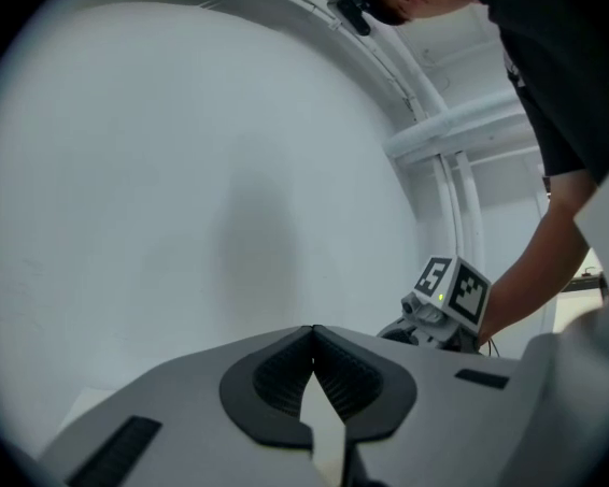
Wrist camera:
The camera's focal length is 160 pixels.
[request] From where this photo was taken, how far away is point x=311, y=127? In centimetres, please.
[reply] 64 cm
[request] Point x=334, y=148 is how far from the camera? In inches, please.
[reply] 28 in
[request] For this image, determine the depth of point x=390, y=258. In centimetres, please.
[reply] 87 cm
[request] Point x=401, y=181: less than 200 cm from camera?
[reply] yes
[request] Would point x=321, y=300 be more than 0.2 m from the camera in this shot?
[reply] yes
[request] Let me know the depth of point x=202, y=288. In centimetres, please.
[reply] 35 cm
